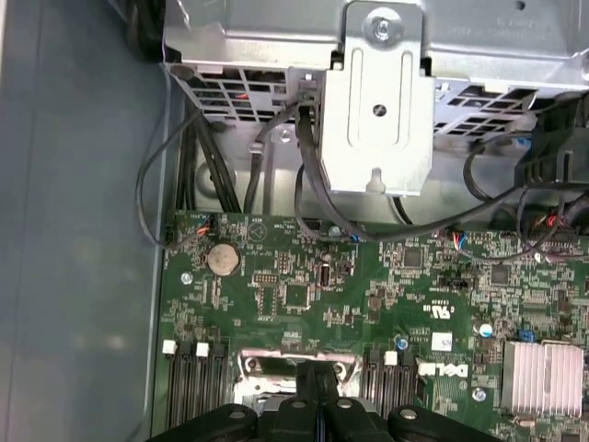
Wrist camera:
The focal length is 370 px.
Checking: how far is pixel 463,271 from my camera right now? A rough figure will do.

0.24 m

Depth to pixel 260,120, please. A rough figure will do.

0.24 m

Tell me if pixel 202,392 is farther away than pixel 109,105.

Yes

Where along the depth axis is the green circuit board at 305,296, counting from the camera? A rough figure will do.

0.24 m

Estimate the camera's range to pixel 487,261. A rough figure will do.

0.24 m

How far from the camera would you say pixel 102,111 is? A rough figure will do.

0.16 m

What is the depth value of pixel 574,206? A rough figure will do.

0.22 m

Based on this photo, what's the distance between the green circuit board at 305,296 and pixel 487,261? A rough figure will do.

0.12 m

